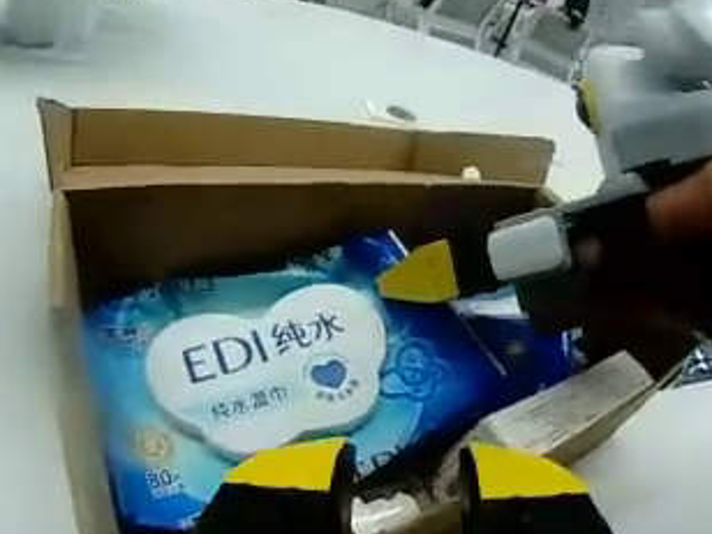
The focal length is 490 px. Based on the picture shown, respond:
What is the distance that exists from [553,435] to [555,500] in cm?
12.0

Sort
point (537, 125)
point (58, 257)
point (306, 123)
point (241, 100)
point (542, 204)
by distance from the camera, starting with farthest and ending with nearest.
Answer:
point (537, 125)
point (241, 100)
point (306, 123)
point (542, 204)
point (58, 257)

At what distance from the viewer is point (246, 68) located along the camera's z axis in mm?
558

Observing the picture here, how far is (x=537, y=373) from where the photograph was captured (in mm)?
230

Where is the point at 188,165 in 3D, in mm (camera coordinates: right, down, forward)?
(-125, -72, 339)

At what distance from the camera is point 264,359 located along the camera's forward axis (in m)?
0.200

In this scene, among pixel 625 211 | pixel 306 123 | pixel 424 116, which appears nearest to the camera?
pixel 625 211

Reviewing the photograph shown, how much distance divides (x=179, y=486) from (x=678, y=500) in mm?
294

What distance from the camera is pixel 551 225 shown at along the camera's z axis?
17.7 centimetres

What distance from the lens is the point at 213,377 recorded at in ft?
0.621

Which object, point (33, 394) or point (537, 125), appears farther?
point (537, 125)

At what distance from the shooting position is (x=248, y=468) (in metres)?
0.096

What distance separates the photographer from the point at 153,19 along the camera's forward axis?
0.616 m

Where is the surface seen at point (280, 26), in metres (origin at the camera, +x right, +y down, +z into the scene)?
(-0.137, -0.406, 0.756)

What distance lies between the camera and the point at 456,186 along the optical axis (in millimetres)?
273

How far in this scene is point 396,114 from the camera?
1.914ft

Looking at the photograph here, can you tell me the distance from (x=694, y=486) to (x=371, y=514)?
238 millimetres

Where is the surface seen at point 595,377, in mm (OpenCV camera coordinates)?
(114, 56, 212)

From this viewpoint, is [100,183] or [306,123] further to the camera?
[306,123]

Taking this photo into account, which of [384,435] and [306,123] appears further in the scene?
[306,123]

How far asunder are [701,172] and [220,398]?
8.18 inches

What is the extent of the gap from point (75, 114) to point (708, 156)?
1.198 feet

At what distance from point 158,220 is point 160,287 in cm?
3.3
